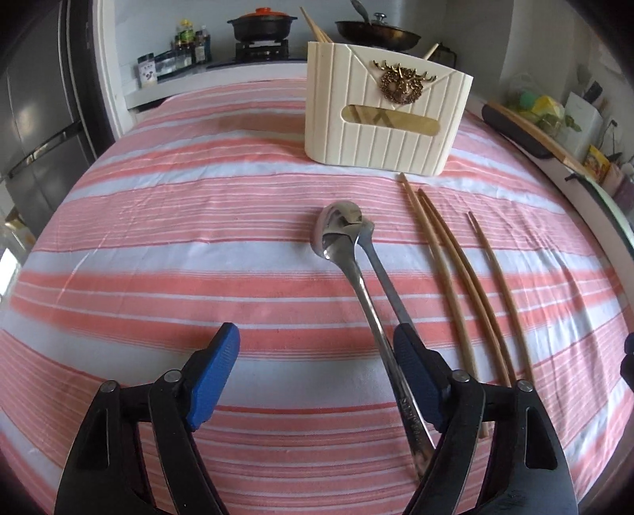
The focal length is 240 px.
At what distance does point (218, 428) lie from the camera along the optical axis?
92 millimetres

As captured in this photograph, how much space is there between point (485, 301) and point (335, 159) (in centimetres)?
18.4

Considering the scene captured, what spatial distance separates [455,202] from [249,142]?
23.4 centimetres

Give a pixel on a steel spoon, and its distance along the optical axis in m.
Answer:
[340,234], 0.156 m

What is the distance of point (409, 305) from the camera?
13.9 cm

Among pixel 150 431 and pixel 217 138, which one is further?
pixel 217 138

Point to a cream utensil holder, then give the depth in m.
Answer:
(386, 115), 0.187 m

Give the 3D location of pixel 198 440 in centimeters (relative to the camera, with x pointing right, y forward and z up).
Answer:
(-5.7, 8.6, -8.7)

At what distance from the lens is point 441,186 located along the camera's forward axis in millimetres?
225

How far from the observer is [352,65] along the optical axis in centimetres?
15.1

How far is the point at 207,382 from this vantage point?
7.3 cm

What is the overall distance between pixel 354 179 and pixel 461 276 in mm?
126

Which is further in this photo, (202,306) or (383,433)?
(202,306)

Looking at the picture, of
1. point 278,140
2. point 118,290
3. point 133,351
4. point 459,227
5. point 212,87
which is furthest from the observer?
point 212,87

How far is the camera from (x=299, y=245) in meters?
0.164

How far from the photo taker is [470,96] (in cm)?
49.4

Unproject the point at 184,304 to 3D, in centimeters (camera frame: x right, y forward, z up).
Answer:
(-7.9, 13.1, -2.6)

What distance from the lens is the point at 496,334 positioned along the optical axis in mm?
125

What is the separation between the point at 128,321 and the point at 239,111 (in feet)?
1.187
